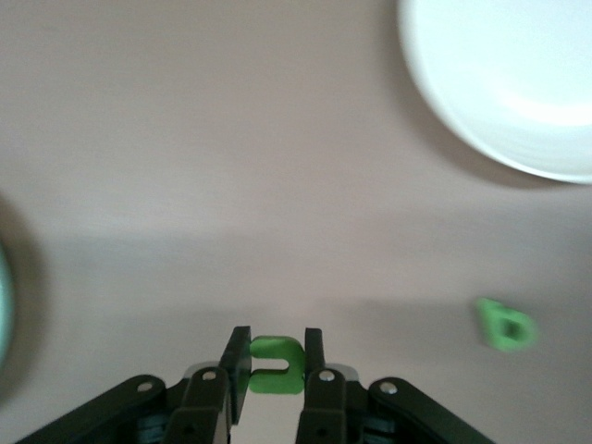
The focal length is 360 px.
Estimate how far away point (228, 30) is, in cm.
24.6
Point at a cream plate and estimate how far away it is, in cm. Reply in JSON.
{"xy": [518, 92], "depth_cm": 22.5}
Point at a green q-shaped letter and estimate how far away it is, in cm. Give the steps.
Position in the image: (507, 323)
Endpoints: (493, 347), (511, 307)
Span in the image = sqrt((511 - 493)^2 + (347 - 307)^2) = 44 px
Real span ≈ 2.7 cm
Distance = focal length * real span / span in the image = 360 * 2.7 / 44 = 22.1 cm
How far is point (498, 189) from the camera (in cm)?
22.8
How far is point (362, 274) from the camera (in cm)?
23.6
